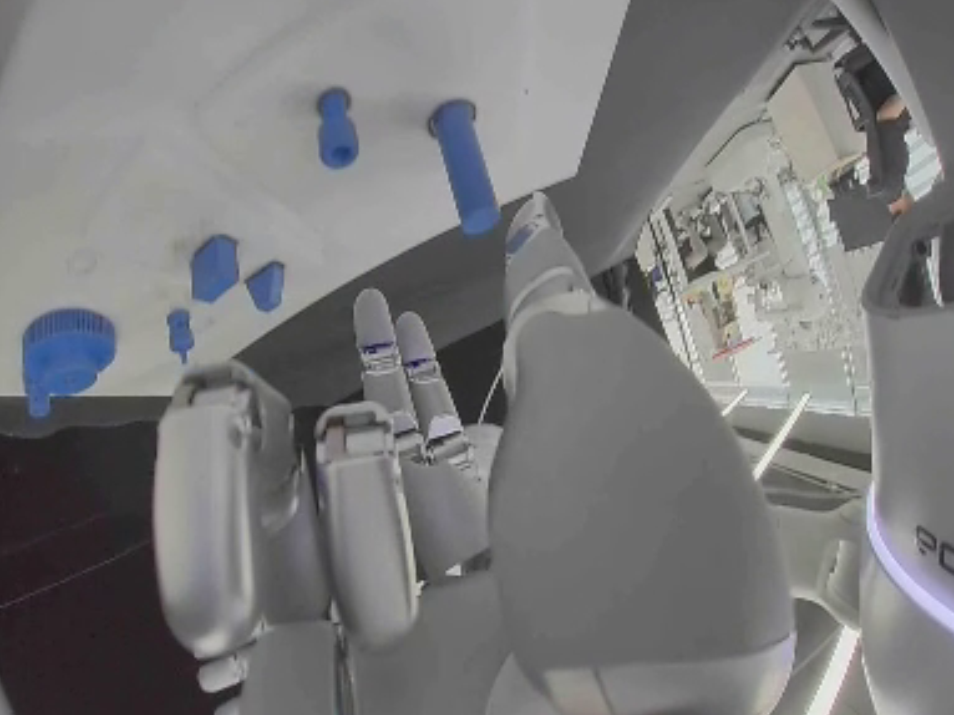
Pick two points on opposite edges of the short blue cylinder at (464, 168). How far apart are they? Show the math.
Actual size: about 4.9 cm
Edge pixels: (449, 104), (480, 232)
Apparent size = sqrt((480 - 449)^2 + (232 - 104)^2) = 132 px
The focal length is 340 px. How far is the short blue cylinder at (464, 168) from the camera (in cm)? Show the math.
Depth = focal length * actual size / apparent size = 340 * 4.9 / 132 = 12.6 cm
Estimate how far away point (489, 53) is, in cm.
10.9
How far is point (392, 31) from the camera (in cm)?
8.2
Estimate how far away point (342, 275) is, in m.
0.217
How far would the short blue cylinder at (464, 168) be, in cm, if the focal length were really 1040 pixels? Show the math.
Depth = focal length * actual size / apparent size = 1040 * 4.9 / 132 = 38.6 cm
